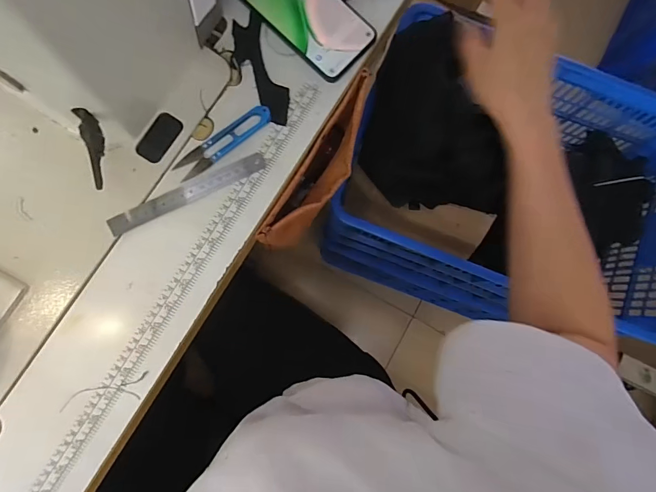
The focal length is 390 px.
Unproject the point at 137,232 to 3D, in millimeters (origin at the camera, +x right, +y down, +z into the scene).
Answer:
(-195, -14, 397)

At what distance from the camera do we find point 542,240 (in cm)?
34.9

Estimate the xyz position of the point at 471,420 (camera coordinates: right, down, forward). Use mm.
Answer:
(84, 102, 227)

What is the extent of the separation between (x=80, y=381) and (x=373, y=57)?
45.6 centimetres

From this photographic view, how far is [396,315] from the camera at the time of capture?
46.69 inches

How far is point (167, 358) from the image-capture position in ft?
1.257

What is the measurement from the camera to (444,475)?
0.643 feet

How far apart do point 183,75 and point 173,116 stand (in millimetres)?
45

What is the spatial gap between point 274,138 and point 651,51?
127.1cm

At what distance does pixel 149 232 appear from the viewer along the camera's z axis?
398 millimetres

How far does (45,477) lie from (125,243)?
0.743ft

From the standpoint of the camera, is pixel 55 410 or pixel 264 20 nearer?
pixel 55 410

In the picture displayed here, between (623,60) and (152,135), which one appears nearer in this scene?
(152,135)

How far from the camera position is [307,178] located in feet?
1.923

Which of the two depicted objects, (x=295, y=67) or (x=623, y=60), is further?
(x=623, y=60)

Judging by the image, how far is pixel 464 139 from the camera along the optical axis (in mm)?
490

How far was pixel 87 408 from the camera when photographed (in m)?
0.370

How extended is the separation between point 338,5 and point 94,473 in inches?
21.01

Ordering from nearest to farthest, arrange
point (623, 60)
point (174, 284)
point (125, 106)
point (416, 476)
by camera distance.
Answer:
point (416, 476)
point (125, 106)
point (174, 284)
point (623, 60)

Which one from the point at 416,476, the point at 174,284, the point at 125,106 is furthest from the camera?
the point at 174,284

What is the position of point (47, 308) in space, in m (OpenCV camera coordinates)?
(-0.272, 0.061, 0.377)

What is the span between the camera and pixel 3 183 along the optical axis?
0.379 meters

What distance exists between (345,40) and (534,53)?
0.626 ft
